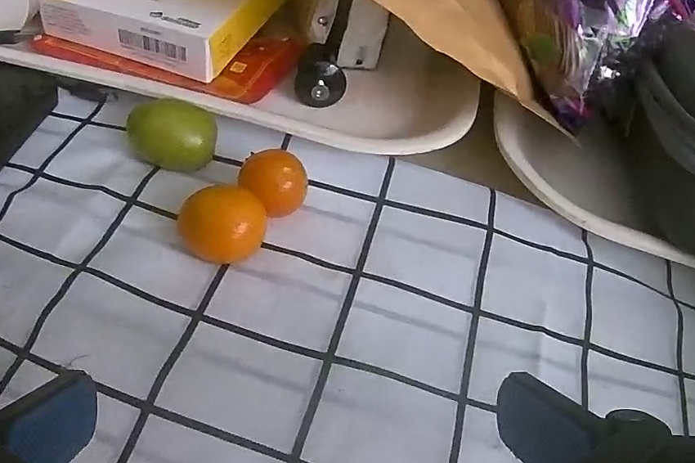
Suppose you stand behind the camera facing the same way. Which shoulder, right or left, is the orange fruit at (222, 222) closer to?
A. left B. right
A
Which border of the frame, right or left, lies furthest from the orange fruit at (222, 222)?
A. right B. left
A
